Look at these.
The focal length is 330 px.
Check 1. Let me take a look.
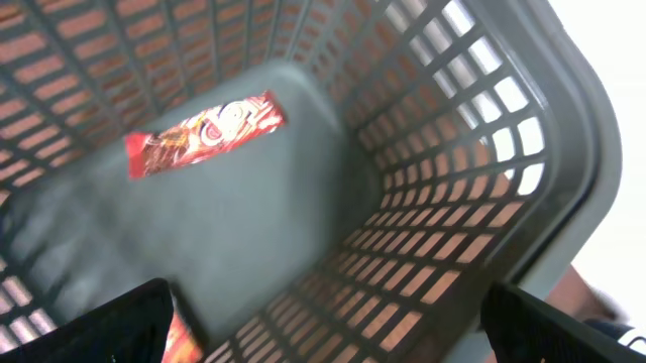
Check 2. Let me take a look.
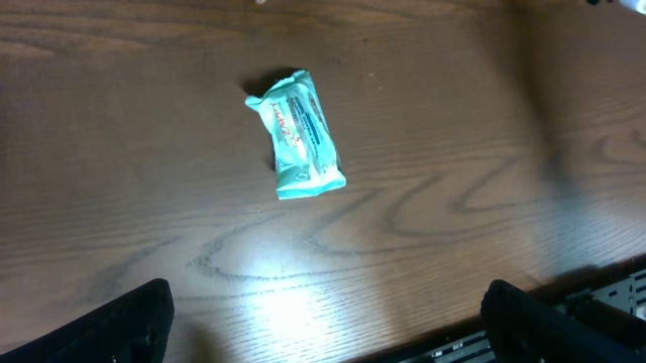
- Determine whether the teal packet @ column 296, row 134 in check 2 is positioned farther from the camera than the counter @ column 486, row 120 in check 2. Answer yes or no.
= no
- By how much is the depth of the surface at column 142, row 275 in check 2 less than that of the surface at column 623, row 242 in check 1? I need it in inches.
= 5.2
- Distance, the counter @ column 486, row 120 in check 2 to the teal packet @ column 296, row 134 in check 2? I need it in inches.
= 9.9
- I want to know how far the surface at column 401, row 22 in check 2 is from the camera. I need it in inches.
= 14.3
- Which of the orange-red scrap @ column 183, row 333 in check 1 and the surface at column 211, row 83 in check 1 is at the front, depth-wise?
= orange-red scrap @ column 183, row 333 in check 1
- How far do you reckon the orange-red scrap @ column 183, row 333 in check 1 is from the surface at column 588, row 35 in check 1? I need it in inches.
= 20.1
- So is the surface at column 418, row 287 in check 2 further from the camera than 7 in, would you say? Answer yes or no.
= yes
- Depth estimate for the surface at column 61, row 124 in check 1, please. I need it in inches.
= 10.2
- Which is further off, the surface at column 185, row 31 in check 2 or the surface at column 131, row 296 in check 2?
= surface at column 185, row 31 in check 2
